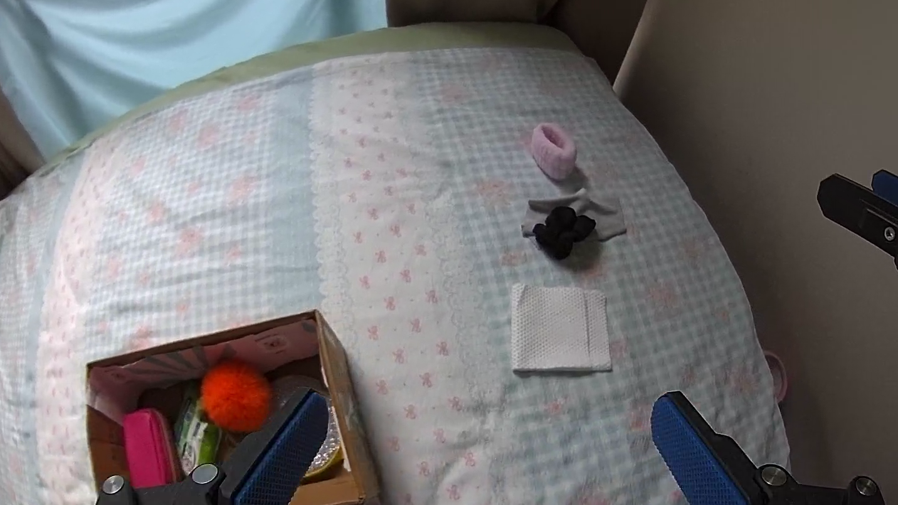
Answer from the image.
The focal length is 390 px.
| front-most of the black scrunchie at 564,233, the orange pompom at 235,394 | the orange pompom |
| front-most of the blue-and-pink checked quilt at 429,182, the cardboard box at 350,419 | the cardboard box |
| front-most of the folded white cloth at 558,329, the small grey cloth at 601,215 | the folded white cloth |
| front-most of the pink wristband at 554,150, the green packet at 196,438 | the green packet |
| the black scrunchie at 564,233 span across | 59 mm |
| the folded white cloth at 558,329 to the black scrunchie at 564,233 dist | 110 mm |
